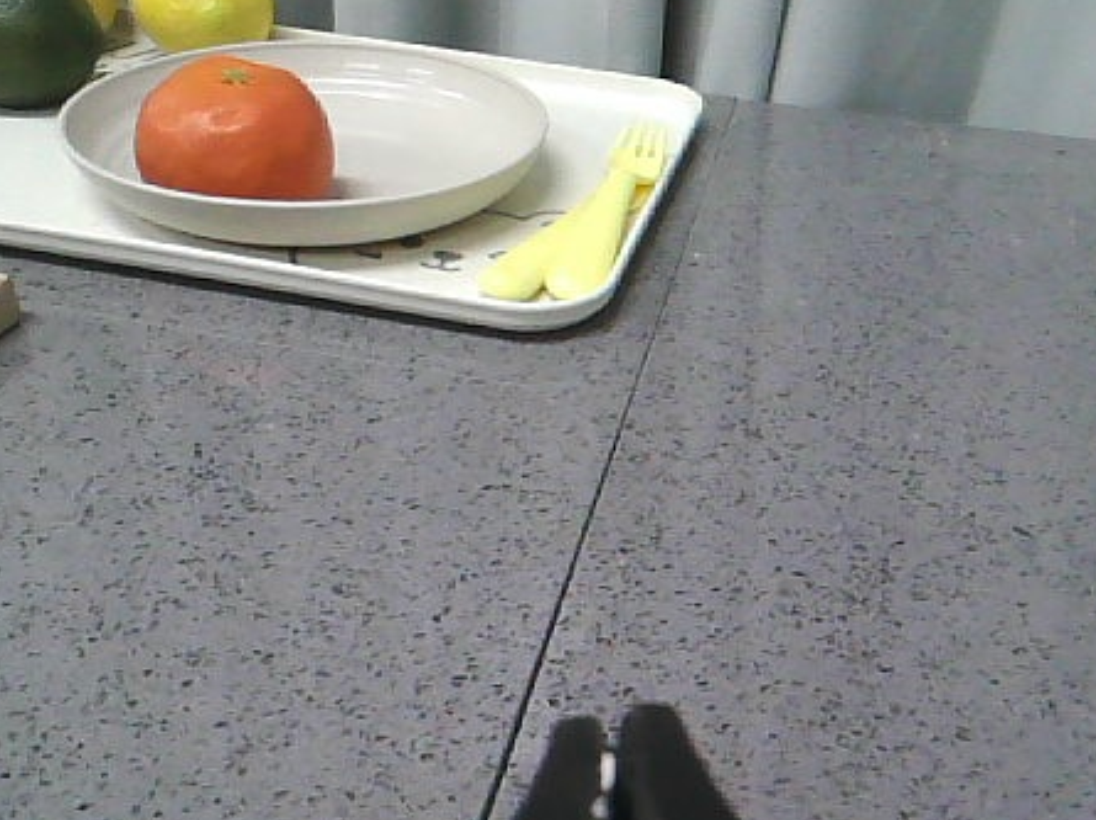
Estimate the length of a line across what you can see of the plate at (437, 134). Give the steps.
Real size ≈ 19.3 cm
Opposite edges: (65, 142), (540, 142)
Apparent size = 540 − 65 = 475 px
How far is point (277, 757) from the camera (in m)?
0.271
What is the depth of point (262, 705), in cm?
28.3
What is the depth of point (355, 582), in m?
0.320
